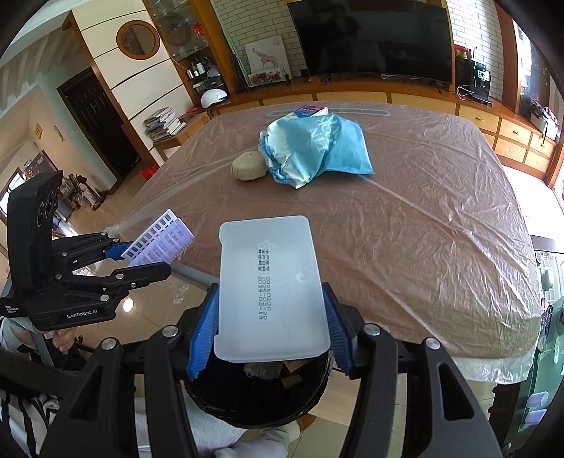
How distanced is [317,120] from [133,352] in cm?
28.1

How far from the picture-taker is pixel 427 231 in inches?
6.96

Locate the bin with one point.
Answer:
(260,398)

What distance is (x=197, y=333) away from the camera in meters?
0.077

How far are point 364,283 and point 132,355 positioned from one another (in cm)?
17.2

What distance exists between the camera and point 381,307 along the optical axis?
0.154 meters

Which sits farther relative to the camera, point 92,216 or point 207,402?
point 92,216

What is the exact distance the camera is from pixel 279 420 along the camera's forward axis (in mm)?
197

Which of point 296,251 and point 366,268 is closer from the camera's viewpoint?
point 296,251

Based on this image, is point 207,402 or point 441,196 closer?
point 441,196

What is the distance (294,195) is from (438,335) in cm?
21.7

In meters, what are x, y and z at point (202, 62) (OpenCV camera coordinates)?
(-0.747, -1.882, 1.662)

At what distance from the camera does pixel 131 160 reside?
2.764 metres

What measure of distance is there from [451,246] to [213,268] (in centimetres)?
25.0

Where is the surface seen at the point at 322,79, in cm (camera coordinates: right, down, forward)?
(43.0, -135.3, 145.8)

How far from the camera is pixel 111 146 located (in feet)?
8.040

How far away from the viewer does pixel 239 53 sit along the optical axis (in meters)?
1.584

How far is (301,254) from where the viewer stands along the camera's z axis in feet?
0.362
